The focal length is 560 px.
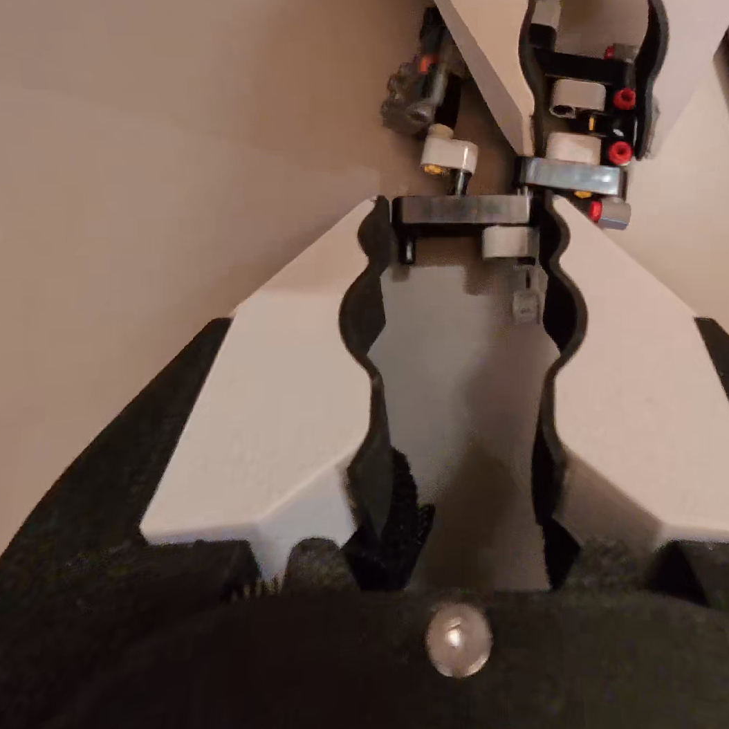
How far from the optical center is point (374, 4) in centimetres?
16.3

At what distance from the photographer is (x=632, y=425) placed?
7.2cm

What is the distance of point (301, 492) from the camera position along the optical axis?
72mm

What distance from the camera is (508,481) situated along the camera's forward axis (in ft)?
0.504

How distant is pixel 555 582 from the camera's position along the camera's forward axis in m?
0.150

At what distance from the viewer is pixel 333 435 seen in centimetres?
7.7

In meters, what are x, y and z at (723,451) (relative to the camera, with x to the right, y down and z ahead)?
(0.046, 0.011, 0.067)

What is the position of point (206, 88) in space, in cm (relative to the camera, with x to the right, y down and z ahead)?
(-4.8, -8.9, 17.4)

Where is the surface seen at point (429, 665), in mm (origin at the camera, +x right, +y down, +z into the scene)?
(7, 25, 54)

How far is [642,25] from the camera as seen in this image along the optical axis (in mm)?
144

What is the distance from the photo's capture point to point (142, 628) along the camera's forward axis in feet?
0.211

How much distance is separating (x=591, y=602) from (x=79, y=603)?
0.050 m

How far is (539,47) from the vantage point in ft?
0.452
